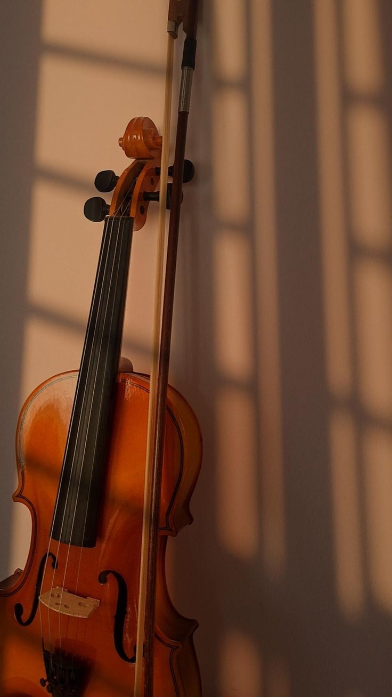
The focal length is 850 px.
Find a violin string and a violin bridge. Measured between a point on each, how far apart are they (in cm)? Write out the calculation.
Violin string: pixel (59, 488), depth ≈ 65.2 cm
Violin bridge: pixel (69, 603), depth ≈ 63.4 cm
Difference in the image plane ≈ 8.3 cm
Depth difference = 65.2 - 63.4 = 1.8 cm
Distance = √(difference in the image plane² + depth difference²) = √(8.3² + 1.8²) = 8.5 cm
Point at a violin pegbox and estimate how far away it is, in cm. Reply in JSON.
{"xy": [140, 169], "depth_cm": 73.8}
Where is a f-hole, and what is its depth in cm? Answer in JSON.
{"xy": [119, 613], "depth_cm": 62.4}
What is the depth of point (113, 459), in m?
0.658
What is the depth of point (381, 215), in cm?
73.2
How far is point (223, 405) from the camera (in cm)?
76.2
